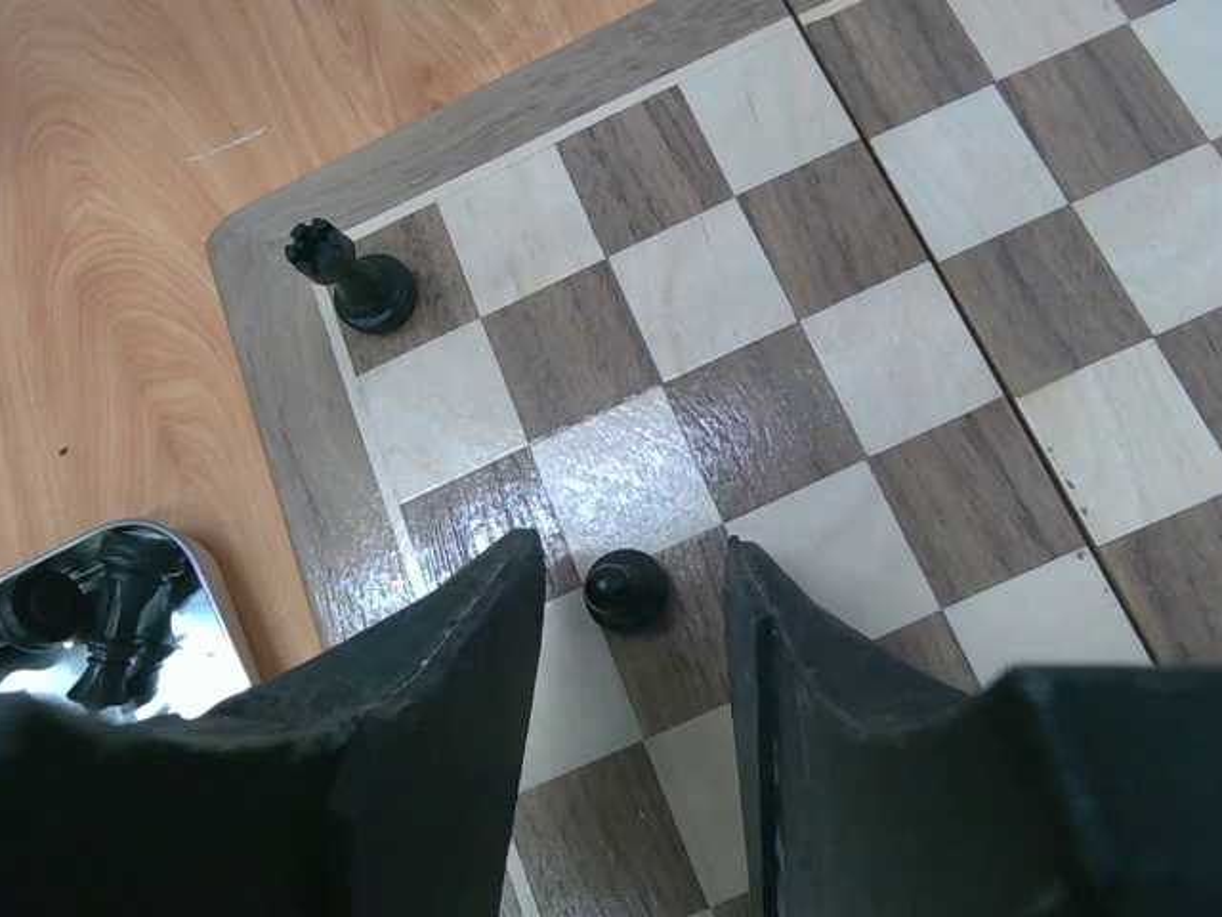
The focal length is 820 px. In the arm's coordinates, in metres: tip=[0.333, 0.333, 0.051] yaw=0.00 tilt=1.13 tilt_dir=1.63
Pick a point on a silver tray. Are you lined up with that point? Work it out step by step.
Silver tray: at (209, 669)
Going straight down, the gripper lands at: (637, 557)
Offset right in the image ≈ -0.106 m
Offset up in the image ≈ -0.021 m
Image right, in the arm's axes = (cos(yaw), sin(yaw)) = (cos(0.00), sin(0.00)) = (1.000, 0.000)
Image up, in the arm's axes = (-sin(yaw), cos(yaw)) = (0.000, 1.000)
Move = offset right × image right + offset up × image up = -0.106 × (1.000, 0.000) + (-0.021) × (0.000, 1.000) = (-0.106, -0.021) m
New position = tip + move = (0.333, 0.333) + (-0.106, -0.021) = (0.227, 0.312) m
Distance to move = √((-0.106)² + (-0.021)²) = 0.108 m
Lined up (within 0.02 m)? 0.108 ≥ 0.02, so no
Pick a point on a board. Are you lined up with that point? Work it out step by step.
Board: at (955, 295)
Going straight down, the gripper lands at: (637, 557)
Offset right in the image ≈ 0.063 m
Offset up in the image ≈ 0.050 m
Image right, in the arm's axes = (cos(yaw), sin(yaw)) = (cos(0.00), sin(0.00)) = (1.000, 0.000)
Image up, in the arm's axes = (-sin(yaw), cos(yaw)) = (0.000, 1.000)
Move = offset right × image right + offset up × image up = 0.063 × (1.000, 0.000) + 0.050 × (0.000, 1.000) = (0.063, 0.050) m
New position = tip + move = (0.333, 0.333) + (0.063, 0.050) = (0.396, 0.383) m
Distance to move = √(0.063² + 0.050²) = 0.080 m
Lined up (within 0.02 m)? 0.080 ≥ 0.02, so no
